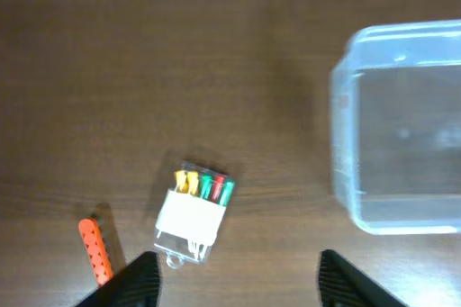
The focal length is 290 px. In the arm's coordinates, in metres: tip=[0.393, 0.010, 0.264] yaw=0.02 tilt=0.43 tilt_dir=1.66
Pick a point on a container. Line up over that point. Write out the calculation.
Container: pixel (429, 100)
Where the gripper would land: (247, 184)
Gap right in the picture ≈ 0.219 m
Gap up in the picture ≈ 0.105 m
Picture right, in the arm's axes = (cos(yaw), sin(yaw)) = (cos(0.02), sin(0.02)) = (1.000, 0.020)
Picture up, in the arm's axes = (-sin(yaw), cos(yaw)) = (-0.020, 1.000)
Move = gap right × picture right + gap up × picture up = 0.219 × (1.000, 0.020) + 0.105 × (-0.020, 1.000) = (0.217, 0.109) m
Target = tip + move = (0.393, 0.010) + (0.217, 0.109) = (0.610, 0.119) m
Distance to move = √(0.217² + 0.109²) = 0.243 m
Lined up before moving (within 0.02 m)? 0.243 ≥ 0.02, so no
